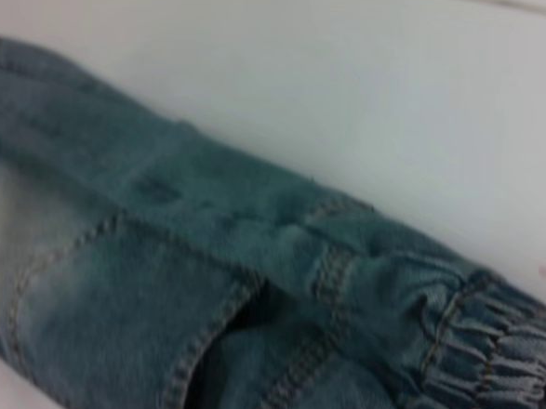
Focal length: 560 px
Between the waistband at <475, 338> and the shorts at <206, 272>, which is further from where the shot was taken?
the shorts
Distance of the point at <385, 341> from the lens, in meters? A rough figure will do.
0.21 m
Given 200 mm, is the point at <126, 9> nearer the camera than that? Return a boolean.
false
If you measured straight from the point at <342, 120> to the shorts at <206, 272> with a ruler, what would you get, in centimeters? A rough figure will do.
13 cm
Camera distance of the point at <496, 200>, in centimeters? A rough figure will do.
28 cm
